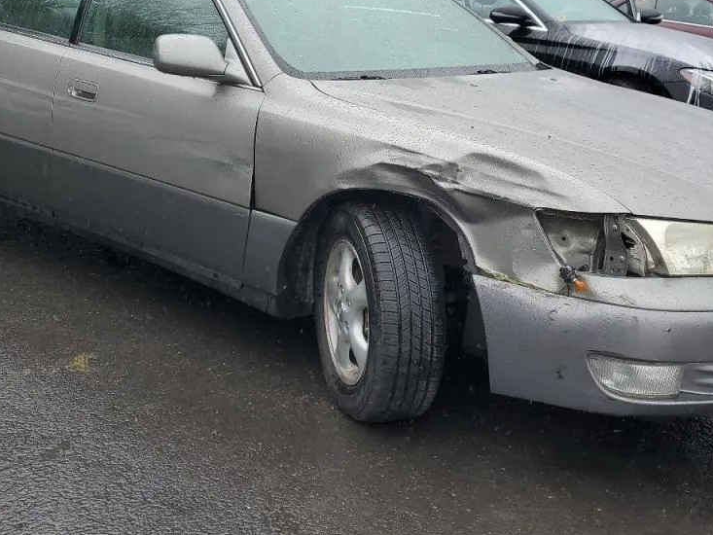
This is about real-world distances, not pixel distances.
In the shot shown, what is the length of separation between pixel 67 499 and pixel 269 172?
4.03 ft

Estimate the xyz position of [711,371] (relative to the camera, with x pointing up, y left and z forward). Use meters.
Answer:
(-0.28, -0.97, 2.87)

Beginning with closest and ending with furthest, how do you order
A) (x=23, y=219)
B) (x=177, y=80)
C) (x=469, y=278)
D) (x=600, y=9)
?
(x=469, y=278) → (x=177, y=80) → (x=23, y=219) → (x=600, y=9)

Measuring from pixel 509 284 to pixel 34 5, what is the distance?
110 inches

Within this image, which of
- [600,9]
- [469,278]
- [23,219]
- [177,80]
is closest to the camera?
[469,278]

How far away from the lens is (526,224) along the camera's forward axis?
2.93 metres

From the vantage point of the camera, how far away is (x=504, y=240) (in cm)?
297

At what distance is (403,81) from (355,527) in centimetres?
164

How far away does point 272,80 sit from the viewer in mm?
3572

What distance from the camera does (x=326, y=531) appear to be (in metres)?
2.81

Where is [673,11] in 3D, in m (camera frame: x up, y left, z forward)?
(3.05, -3.77, 12.16)

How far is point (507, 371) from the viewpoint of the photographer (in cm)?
300

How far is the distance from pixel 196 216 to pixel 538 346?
142 cm

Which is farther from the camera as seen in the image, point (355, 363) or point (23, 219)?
point (23, 219)

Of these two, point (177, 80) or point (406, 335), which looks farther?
point (177, 80)

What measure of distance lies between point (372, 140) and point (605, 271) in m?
0.84

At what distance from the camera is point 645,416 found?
294cm

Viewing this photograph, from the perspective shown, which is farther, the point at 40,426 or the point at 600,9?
the point at 600,9

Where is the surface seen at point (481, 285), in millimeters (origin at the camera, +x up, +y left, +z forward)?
(-50, -360, 3014)

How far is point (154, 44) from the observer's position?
3.85m

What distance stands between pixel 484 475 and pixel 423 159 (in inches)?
37.9

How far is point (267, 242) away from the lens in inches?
139

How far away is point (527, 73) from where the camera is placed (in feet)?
13.8
